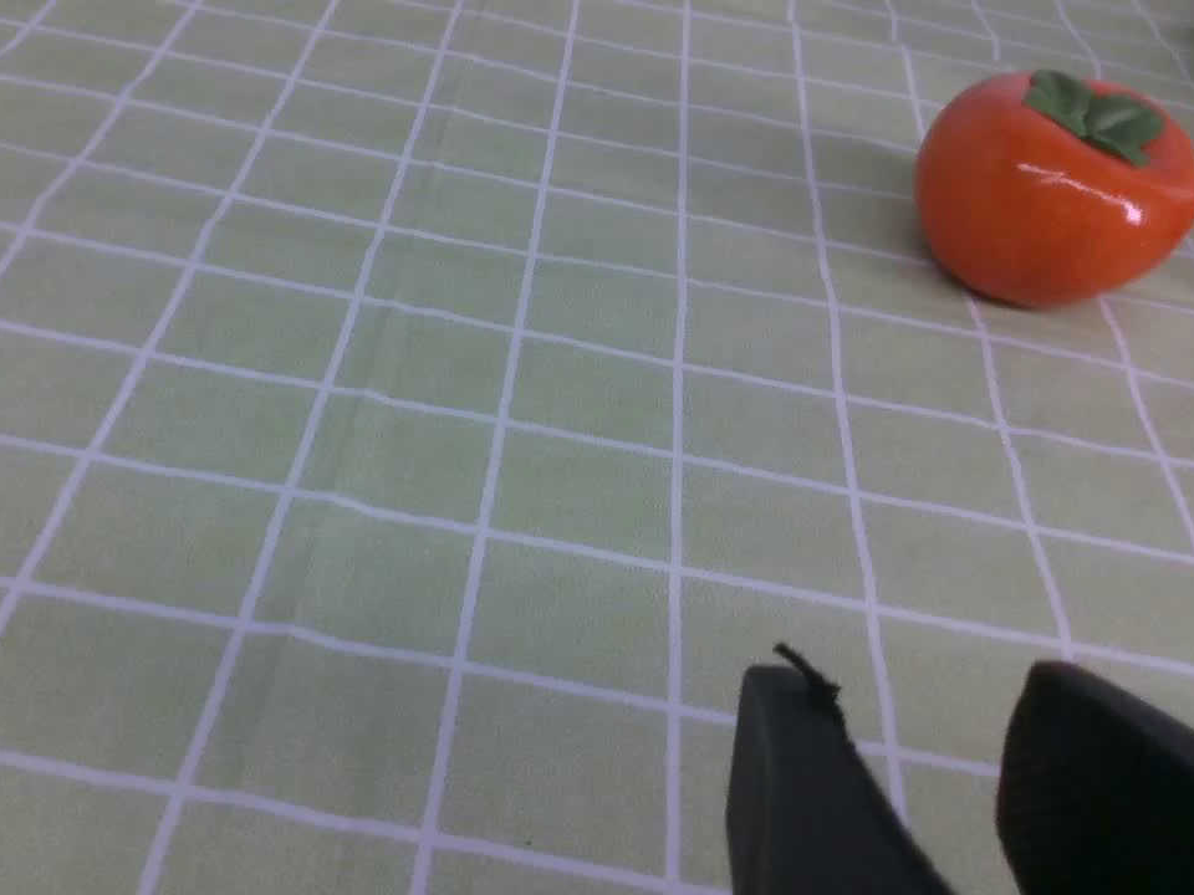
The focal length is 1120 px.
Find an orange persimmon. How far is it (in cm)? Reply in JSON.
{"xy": [1056, 187], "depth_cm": 32.5}
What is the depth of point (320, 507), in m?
0.255
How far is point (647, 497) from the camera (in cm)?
27.5
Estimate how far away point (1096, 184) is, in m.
0.324
